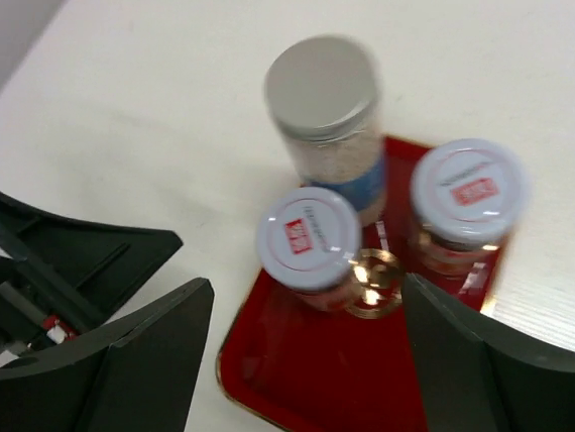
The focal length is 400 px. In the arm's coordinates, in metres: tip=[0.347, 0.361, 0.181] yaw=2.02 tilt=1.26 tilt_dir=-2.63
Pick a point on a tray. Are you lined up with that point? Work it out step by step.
Tray: pixel (328, 376)
Where the gripper would land, going straight down: (354, 338)
Offset right in the image ~ -0.021 m
Offset up in the image ~ -0.028 m
Image right, in the arm's axes = (cos(yaw), sin(yaw)) = (cos(2.02), sin(2.02)) = (-0.434, 0.901)
Image up, in the arm's axes = (-sin(yaw), cos(yaw)) = (-0.901, -0.434)
Move = offset right * image right + offset up * image up = -0.021 * (-0.434, 0.901) + (-0.028) * (-0.901, -0.434) = (0.034, -0.007) m
Target = tip + move = (0.347, 0.361) + (0.034, -0.007) = (0.381, 0.354) m
Length of the move = sqrt(0.034**2 + (-0.007)**2) = 0.035 m
Lined up (within 0.02 m)? 0.035 >= 0.02, so no
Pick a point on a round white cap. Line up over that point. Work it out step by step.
Round white cap: pixel (310, 232)
Where the gripper would land, going straight down: (354, 338)
Offset right in the image ~ -0.013 m
Offset up in the image ~ 0.047 m
Image right, in the arm's axes = (cos(yaw), sin(yaw)) = (cos(2.02), sin(2.02)) = (-0.434, 0.901)
Image up, in the arm's axes = (-sin(yaw), cos(yaw)) = (-0.901, -0.434)
Move = offset right * image right + offset up * image up = -0.013 * (-0.434, 0.901) + 0.047 * (-0.901, -0.434) = (-0.037, -0.032) m
Target = tip + move = (0.347, 0.361) + (-0.037, -0.032) = (0.310, 0.329) m
Length of the move = sqrt((-0.037)**2 + (-0.032)**2) = 0.049 m
Lined up before moving (within 0.02 m)? 0.049 >= 0.02, so no
